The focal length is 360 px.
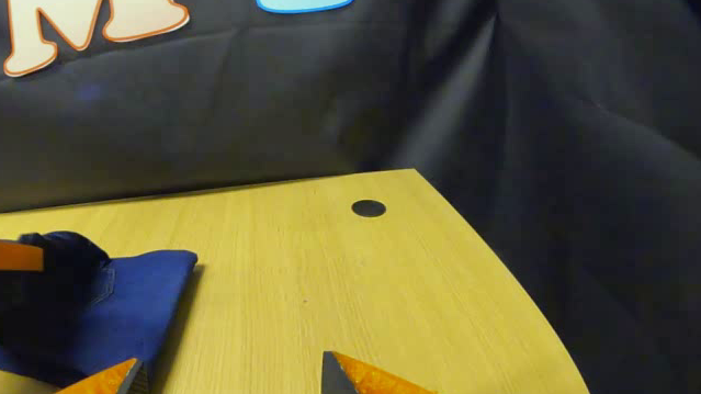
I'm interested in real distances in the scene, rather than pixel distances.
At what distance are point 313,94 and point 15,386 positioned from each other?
2.235ft

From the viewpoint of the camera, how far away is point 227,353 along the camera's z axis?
310 millimetres

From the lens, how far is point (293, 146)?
654mm

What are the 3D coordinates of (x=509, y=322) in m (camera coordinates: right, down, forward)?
(0.199, 0.154, 0.360)

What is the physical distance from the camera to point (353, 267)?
0.45 m

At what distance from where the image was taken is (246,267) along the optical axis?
0.44 metres

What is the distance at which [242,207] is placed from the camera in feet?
1.94

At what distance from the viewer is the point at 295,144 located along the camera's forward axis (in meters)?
0.65

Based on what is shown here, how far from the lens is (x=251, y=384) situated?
0.912 feet

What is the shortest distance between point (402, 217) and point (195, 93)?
0.42m

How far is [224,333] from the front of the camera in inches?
13.21

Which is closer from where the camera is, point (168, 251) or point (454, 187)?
point (168, 251)

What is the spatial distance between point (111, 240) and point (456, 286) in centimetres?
54.3

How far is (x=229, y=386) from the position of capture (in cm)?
27.2

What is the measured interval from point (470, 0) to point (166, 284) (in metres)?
0.83

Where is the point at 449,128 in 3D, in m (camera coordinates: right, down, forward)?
(0.230, -0.168, 0.758)

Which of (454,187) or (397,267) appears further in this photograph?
(454,187)

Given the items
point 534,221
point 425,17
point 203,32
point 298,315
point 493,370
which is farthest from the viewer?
point 534,221

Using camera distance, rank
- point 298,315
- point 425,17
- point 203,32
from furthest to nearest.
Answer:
point 425,17 > point 203,32 > point 298,315

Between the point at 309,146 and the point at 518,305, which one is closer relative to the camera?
the point at 518,305

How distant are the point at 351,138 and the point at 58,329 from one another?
60.8 cm

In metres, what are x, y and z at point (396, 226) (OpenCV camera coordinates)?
(0.073, 0.050, 0.542)

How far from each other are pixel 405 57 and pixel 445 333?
0.55m
